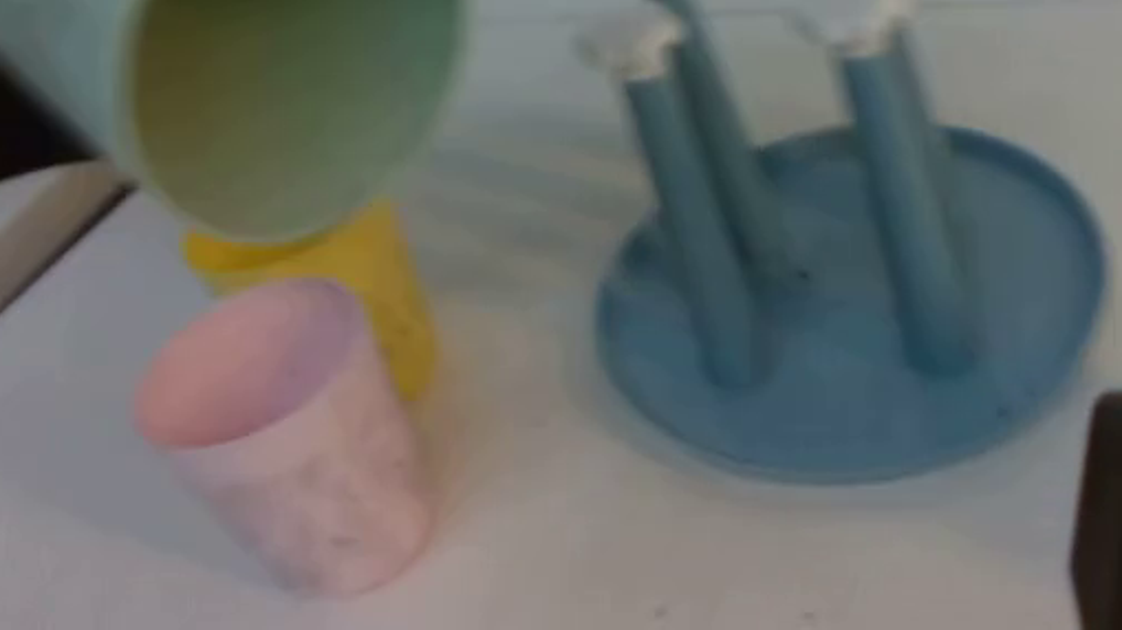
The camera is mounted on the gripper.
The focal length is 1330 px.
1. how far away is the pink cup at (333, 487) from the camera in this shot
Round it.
Its depth is about 40 centimetres.
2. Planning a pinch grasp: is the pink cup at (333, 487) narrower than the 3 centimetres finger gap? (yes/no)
No
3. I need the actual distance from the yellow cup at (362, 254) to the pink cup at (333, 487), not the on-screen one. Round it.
Straight line: 9 centimetres.
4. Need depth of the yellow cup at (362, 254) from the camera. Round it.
Its depth is about 47 centimetres.
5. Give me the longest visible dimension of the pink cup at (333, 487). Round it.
Roughly 10 centimetres at its longest.
